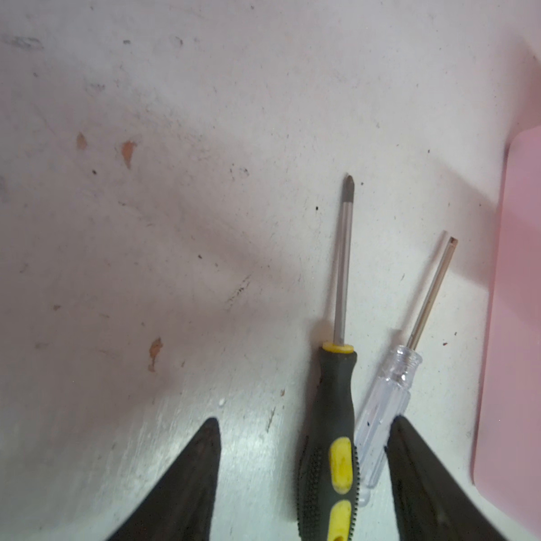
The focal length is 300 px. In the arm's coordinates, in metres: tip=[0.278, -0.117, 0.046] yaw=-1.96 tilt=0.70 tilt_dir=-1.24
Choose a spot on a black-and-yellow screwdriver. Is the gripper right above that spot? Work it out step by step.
Black-and-yellow screwdriver: pixel (334, 389)
Where the gripper would land: (250, 395)
Error right in the image ~ 0.032 m
Error up in the image ~ 0.000 m
Image right, in the arm's axes = (cos(yaw), sin(yaw)) = (cos(-1.96), sin(-1.96)) = (-0.379, -0.925)
Image up, in the arm's axes = (-sin(yaw), cos(yaw)) = (0.925, -0.379)
Move = error right * image right + error up * image up = 0.032 * (-0.379, -0.925) + 0.000 * (0.925, -0.379) = (-0.012, -0.030) m
Target = tip + move = (0.278, -0.117) + (-0.012, -0.030) = (0.266, -0.147) m
Distance to move = sqrt((-0.012)**2 + (-0.030)**2) = 0.032 m
Lined up (within 0.02 m)? 0.032 >= 0.02, so no
